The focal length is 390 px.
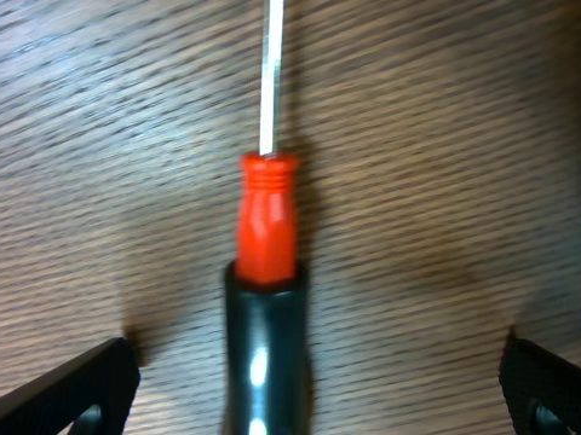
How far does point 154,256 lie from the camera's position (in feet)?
0.306

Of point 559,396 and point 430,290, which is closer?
point 559,396

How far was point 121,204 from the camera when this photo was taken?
89mm

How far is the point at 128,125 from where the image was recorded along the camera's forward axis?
0.270 ft

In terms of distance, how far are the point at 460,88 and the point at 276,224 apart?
0.044m

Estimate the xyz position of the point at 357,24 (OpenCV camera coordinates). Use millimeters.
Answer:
(12, -36, 71)

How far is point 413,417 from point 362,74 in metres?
0.090

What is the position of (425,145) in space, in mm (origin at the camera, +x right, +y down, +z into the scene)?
(27, -15, 78)

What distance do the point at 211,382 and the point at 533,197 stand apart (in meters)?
0.091

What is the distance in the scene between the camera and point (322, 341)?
9.7 centimetres

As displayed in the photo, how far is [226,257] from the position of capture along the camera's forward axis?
9.1 centimetres

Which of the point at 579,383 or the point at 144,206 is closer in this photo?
the point at 579,383

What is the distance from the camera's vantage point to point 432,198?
82mm

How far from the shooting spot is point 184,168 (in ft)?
0.278

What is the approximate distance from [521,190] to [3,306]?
0.125 m

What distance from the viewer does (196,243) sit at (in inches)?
3.57

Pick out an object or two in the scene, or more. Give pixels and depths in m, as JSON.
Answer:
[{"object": "screwdriver", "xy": [266, 230], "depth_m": 0.074}]
